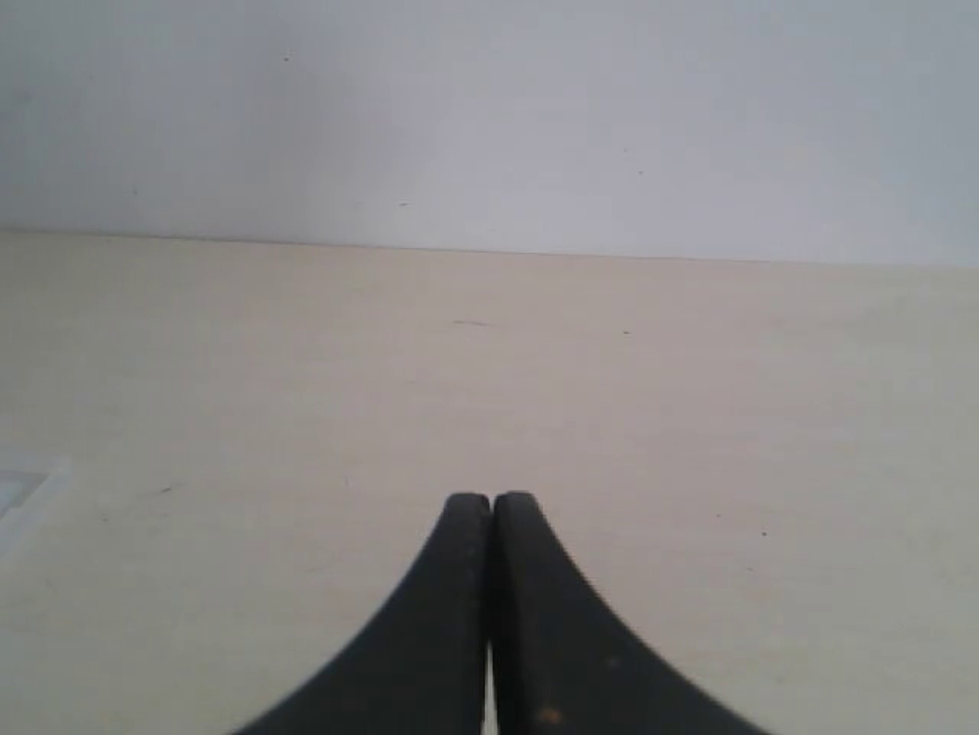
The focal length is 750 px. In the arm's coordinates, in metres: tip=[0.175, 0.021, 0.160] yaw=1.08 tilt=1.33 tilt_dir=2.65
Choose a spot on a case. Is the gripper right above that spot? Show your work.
Case: pixel (23, 493)
Spot straight below the gripper: below the image
Gap right in the image ≈ -0.247 m
Gap up in the image ≈ 0.212 m
Image right, in the arm's axes = (cos(yaw), sin(yaw)) = (cos(1.08), sin(1.08)) = (0.471, 0.882)
Image up, in the arm's axes = (-sin(yaw), cos(yaw)) = (-0.882, 0.471)
Move = gap right * image right + gap up * image up = -0.247 * (0.471, 0.882) + 0.212 * (-0.882, 0.471) = (-0.303, -0.118) m
Goal = tip + move = (0.175, 0.021) + (-0.303, -0.118) = (-0.128, -0.097) m
Distance to move = sqrt((-0.303)^2 + (-0.118)^2) = 0.325 m
Lined up (within 0.02 m)? 0.325 >= 0.02, so no
